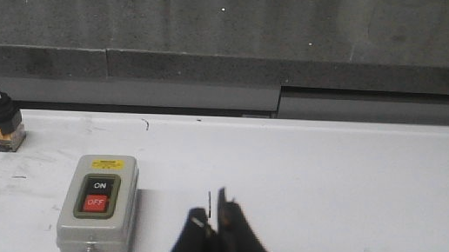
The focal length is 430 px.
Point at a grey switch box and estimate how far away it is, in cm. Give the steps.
Position in the image: (97, 215)
Edge pixels: (63, 206), (135, 215)
Size in the image = √((135 − 63)² + (215 − 206)²) = 73 px
Physical size ≈ 6.4 cm
Distance from the camera = focal length × physical size / size in the image = 430 × 6.4 / 73 = 37.7 cm
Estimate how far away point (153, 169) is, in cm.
48.8
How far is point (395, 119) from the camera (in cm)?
59.7
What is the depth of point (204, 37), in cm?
56.4
